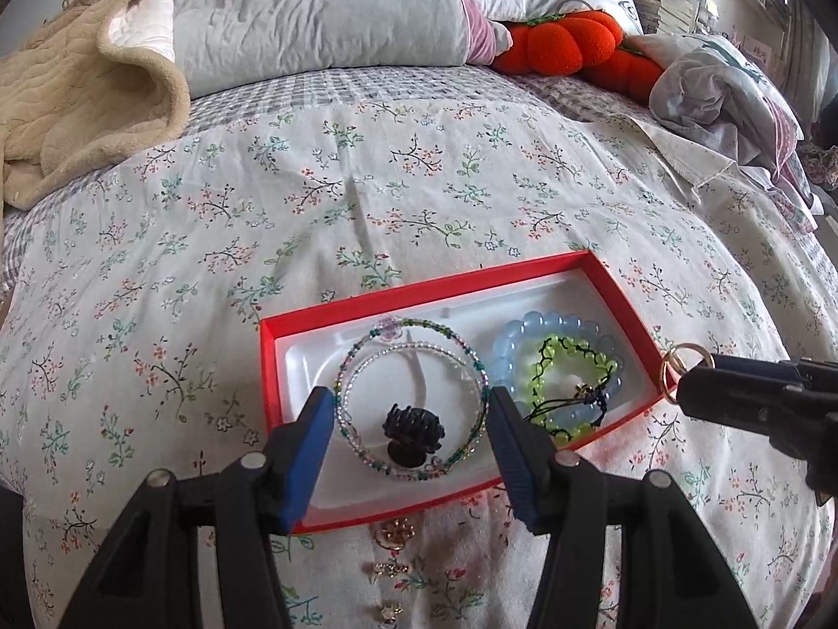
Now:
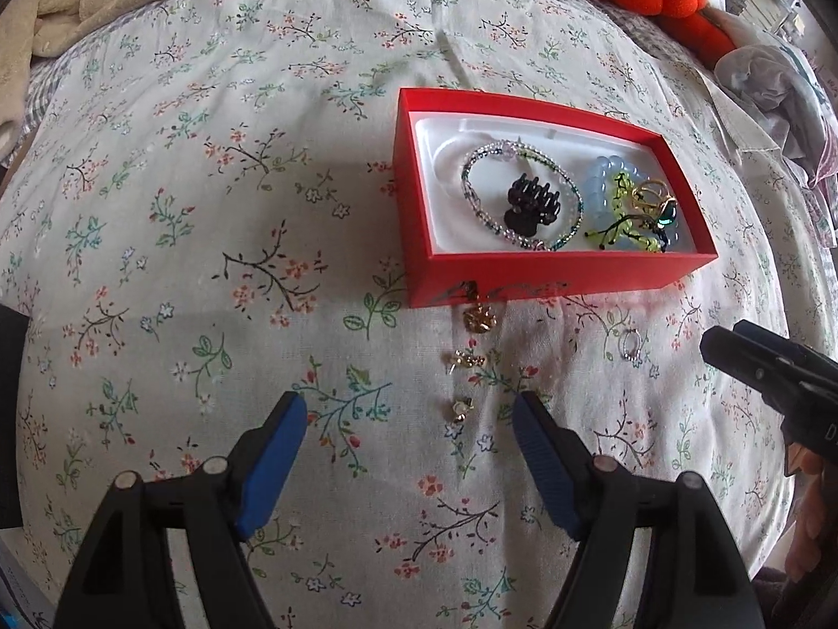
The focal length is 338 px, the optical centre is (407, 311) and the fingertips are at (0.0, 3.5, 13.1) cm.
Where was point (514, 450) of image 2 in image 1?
out of view
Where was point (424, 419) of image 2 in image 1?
[357, 621]
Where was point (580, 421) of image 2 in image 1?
[521, 608]
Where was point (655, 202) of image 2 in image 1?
[589, 347]
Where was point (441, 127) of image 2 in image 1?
[315, 347]
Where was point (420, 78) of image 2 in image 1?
[319, 256]
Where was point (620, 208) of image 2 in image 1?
[535, 393]
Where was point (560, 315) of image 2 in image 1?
[486, 511]
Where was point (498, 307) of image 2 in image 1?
[414, 517]
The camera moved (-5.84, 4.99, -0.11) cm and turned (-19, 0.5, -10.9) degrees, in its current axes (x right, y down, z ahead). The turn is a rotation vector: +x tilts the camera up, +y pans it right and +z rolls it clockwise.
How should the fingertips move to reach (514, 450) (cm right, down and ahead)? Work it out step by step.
In image 1: out of view, so can't triangulate
Depth ≈ 15.0 cm
Right of the camera ≈ 5.3 cm
Down from the camera ≈ 6.9 cm
From the fingertips = (right, down, depth) − fingertips = (5.3, 6.9, 15.0) − (0.0, 3.5, 13.1) = (5.3, 3.4, 1.9) cm
Between the fingers? no
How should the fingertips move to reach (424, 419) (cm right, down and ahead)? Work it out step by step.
In image 1: (357, 621)
Lens distortion: too large to triangulate
Depth ≈ 15.2 cm
Right of the camera ≈ 0.8 cm
Down from the camera ≈ 5.1 cm
From the fingertips = (right, down, depth) − fingertips = (0.8, 5.1, 15.2) − (0.0, 3.5, 13.1) = (0.8, 1.6, 2.1) cm
Between the fingers? no
